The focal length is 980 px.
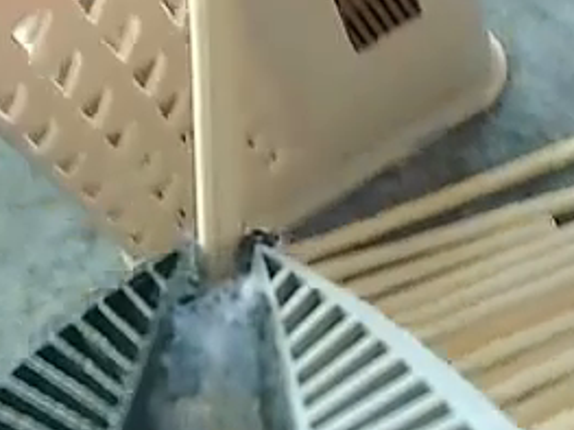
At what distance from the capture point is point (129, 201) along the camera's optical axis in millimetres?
275

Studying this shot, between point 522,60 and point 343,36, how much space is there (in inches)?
3.37

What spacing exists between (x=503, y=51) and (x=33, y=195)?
0.173 meters

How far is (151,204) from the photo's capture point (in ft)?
0.916

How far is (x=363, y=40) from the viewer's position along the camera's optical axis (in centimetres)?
27.4

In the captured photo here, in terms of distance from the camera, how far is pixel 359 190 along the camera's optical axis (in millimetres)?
320

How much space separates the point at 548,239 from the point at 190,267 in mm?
184

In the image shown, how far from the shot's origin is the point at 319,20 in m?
0.255

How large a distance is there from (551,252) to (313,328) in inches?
7.50

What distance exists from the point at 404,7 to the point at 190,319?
16.8 cm

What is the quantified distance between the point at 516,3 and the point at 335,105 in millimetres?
90

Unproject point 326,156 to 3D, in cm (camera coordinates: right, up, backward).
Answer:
(1.2, 1.8, -30.4)

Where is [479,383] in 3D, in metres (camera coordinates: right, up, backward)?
(0.053, -0.046, -0.281)

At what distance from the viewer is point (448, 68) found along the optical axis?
30.0cm

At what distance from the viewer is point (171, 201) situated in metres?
0.282

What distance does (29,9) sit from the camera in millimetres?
204

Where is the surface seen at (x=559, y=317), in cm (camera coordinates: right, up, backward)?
(7.5, -2.8, -28.2)

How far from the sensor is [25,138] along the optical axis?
0.237m
